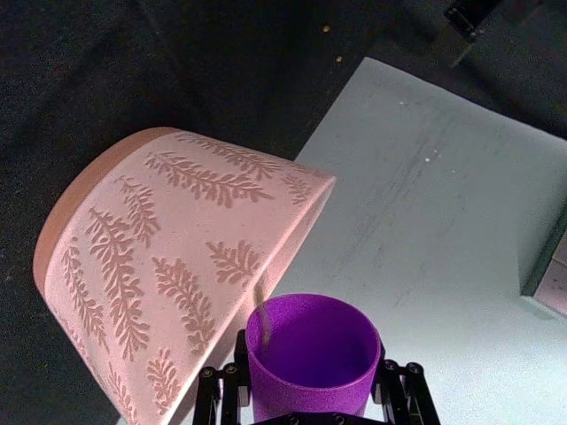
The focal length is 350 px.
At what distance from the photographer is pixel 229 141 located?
23.5cm

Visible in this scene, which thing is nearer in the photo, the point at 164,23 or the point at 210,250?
the point at 210,250

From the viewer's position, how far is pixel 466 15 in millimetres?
178

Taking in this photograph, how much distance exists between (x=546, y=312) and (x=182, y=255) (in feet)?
2.73

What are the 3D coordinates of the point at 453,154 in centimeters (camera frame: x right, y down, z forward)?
(37.1, -12.8, 75.6)

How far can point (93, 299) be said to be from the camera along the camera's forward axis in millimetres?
112

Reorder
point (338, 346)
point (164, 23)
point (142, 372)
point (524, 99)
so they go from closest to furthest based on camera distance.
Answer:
point (142, 372), point (164, 23), point (338, 346), point (524, 99)

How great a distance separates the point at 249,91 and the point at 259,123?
0.05 meters

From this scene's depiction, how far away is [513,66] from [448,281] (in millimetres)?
435

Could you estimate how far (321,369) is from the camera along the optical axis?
16.4 centimetres

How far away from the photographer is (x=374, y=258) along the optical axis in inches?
28.31

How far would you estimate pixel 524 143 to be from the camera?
755 mm

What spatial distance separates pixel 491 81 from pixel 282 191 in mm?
738

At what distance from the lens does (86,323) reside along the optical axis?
115 mm

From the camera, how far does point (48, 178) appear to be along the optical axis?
0.387 ft

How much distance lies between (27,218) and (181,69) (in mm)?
82

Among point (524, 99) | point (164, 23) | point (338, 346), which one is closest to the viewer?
point (164, 23)

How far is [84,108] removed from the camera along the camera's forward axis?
0.12 m

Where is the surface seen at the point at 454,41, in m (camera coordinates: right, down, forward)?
(0.095, -0.095, 0.192)

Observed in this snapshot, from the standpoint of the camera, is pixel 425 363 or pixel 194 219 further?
pixel 425 363

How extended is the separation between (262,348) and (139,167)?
9.5cm

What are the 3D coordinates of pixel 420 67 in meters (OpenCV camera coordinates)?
(0.274, -0.290, 0.690)

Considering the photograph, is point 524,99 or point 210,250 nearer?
point 210,250
